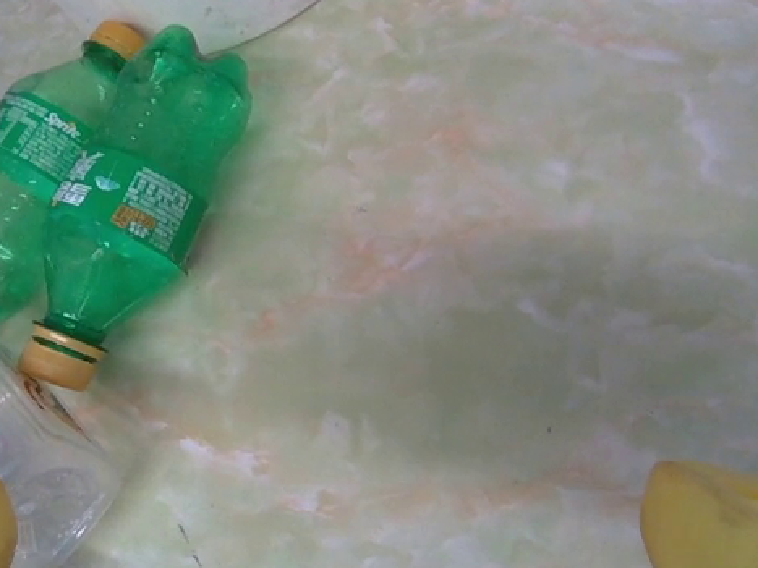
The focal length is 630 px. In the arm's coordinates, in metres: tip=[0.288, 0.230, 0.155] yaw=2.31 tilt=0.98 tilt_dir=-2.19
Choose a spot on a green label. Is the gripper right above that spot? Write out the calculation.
Green label: at (112, 185)
Spot straight below the gripper: (452, 559)
Offset right in the picture ≈ -0.110 m
Offset up in the picture ≈ 0.136 m
Picture right, in the arm's axes = (cos(yaw), sin(yaw)) = (cos(2.31), sin(2.31)) = (-0.674, 0.739)
Picture up, in the arm's axes = (-sin(yaw), cos(yaw)) = (-0.739, -0.674)
Move = offset right × picture right + offset up × picture up = -0.110 × (-0.674, 0.739) + 0.136 × (-0.739, -0.674) = (-0.026, -0.173) m
Goal = tip + move = (0.288, 0.230) + (-0.026, -0.173) = (0.262, 0.057) m
Length of the move = √((-0.026)² + (-0.173)²) = 0.175 m
Lined up (within 0.02 m)? 0.175 ≥ 0.02, so no
